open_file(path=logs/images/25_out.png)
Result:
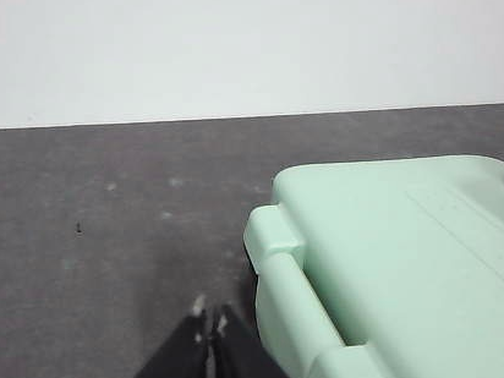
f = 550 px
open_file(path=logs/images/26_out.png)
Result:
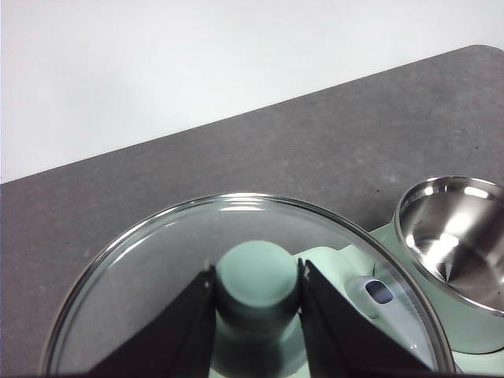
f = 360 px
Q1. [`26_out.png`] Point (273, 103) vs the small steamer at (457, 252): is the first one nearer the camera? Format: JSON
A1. {"answer": false}

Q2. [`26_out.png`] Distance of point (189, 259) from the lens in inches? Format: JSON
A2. {"answer_in": 7.1}

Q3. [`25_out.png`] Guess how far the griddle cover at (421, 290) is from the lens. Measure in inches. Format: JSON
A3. {"answer_in": 9.6}

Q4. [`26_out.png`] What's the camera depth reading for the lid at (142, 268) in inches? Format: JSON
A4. {"answer_in": 6.8}

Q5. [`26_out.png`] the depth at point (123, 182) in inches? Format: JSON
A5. {"answer_in": 22.9}

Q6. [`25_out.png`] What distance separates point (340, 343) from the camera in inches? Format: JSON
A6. {"answer_in": 9.1}

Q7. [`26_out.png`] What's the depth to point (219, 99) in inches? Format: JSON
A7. {"answer_in": 26.5}

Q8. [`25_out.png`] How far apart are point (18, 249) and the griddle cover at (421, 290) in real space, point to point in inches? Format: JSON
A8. {"answer_in": 12.2}

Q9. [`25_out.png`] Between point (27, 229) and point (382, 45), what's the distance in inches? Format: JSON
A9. {"answer_in": 20.8}

